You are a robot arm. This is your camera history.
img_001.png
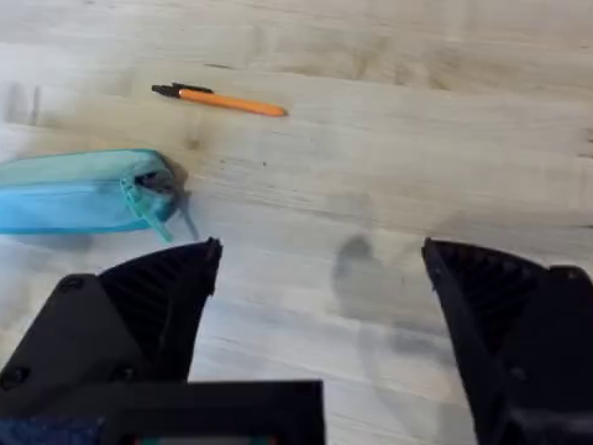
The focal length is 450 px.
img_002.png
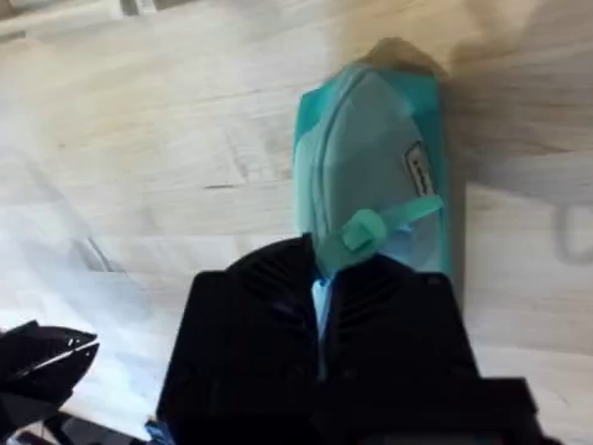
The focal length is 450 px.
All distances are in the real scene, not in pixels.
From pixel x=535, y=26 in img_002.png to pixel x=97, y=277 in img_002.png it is 51.4 cm.
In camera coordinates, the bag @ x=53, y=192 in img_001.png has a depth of 40.4 cm.
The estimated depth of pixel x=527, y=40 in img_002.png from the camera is 20.0 cm.
